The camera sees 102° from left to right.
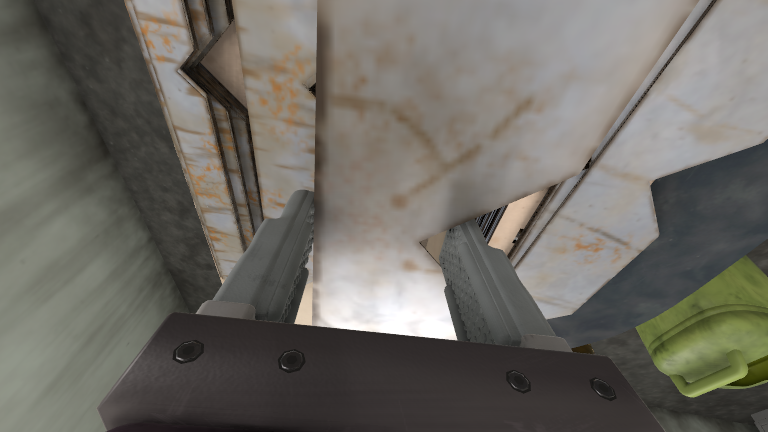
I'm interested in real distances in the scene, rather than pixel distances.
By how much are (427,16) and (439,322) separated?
16.0cm

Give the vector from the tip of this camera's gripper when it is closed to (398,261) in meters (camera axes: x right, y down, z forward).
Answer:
(0.008, 0.017, 0.004)

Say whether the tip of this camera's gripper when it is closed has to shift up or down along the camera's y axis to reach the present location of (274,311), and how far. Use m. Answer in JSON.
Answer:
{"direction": "down", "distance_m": 0.019}

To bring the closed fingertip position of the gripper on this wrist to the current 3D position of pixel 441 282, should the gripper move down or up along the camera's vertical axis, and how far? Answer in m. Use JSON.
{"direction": "down", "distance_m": 0.030}

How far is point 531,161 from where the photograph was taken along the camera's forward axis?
11.5 centimetres

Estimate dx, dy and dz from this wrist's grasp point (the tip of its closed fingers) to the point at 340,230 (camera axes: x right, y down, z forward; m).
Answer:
(-0.019, 0.001, -0.007)

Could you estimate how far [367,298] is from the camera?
181 mm

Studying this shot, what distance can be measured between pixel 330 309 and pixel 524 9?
17.0cm

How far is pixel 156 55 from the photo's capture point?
0.222 metres

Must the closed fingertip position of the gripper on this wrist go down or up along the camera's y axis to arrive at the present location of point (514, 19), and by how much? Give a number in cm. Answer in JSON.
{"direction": "up", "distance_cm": 5.9}

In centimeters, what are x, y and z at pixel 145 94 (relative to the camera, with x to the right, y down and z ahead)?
(-77.4, -39.4, 102.5)

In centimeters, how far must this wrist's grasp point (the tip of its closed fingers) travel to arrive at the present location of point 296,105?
14.1

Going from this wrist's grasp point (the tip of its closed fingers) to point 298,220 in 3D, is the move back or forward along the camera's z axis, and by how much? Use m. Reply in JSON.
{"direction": "back", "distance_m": 0.034}

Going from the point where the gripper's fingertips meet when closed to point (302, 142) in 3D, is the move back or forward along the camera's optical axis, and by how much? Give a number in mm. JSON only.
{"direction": "forward", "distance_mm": 108}

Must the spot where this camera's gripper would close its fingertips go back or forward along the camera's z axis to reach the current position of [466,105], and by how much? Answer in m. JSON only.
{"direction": "back", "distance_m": 0.050}

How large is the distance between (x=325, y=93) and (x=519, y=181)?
78 millimetres

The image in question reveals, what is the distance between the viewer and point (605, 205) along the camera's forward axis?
10.89 inches

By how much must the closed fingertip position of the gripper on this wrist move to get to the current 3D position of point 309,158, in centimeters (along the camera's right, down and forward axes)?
(-6.3, -5.5, 11.7)

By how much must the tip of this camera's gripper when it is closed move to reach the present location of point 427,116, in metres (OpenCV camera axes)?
(0.016, -0.039, -0.047)

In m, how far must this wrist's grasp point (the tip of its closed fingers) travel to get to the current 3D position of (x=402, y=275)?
0.030
